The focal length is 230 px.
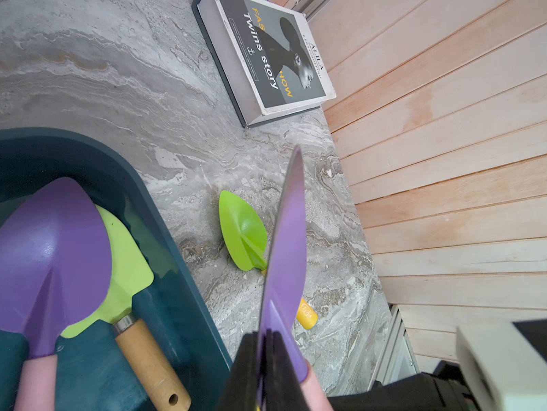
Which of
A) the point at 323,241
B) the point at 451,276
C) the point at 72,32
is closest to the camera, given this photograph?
the point at 72,32

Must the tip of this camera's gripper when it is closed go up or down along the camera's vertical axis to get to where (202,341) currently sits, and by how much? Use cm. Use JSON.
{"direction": "down", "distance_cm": 5.9}

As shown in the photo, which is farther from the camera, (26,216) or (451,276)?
(451,276)

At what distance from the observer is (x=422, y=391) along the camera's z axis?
6.16 inches

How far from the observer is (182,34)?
0.974 ft

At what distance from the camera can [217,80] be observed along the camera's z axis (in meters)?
0.326

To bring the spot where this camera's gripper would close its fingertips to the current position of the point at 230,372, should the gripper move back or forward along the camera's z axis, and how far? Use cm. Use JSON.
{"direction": "back", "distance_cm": 2.5}

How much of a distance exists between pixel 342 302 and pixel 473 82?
44.9 centimetres

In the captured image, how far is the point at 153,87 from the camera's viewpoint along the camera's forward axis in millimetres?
253

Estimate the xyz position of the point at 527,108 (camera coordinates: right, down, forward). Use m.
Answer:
(0.428, -0.153, 0.416)

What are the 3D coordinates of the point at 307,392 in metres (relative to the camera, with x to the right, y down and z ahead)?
(0.020, 0.105, 0.138)

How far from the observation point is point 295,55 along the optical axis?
419 millimetres

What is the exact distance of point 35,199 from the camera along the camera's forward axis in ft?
0.494

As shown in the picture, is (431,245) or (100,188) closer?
(100,188)

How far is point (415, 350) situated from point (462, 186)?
441 mm

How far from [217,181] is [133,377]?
20.1 cm

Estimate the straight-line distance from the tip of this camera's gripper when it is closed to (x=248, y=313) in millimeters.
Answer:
209

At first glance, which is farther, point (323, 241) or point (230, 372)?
point (323, 241)

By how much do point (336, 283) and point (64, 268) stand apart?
1.337ft

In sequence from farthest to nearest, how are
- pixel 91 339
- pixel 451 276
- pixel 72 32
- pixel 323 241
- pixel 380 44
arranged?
pixel 451 276
pixel 380 44
pixel 323 241
pixel 72 32
pixel 91 339

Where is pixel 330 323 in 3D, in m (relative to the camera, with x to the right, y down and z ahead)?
(0.098, 0.193, 0.404)

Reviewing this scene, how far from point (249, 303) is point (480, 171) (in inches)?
19.81

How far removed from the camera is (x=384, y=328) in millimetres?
554

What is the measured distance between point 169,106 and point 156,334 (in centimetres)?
22.7

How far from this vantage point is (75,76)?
7.91 inches

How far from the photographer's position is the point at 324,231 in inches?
17.67

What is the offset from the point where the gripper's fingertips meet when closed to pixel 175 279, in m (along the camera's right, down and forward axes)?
(-0.074, 0.004, 0.086)
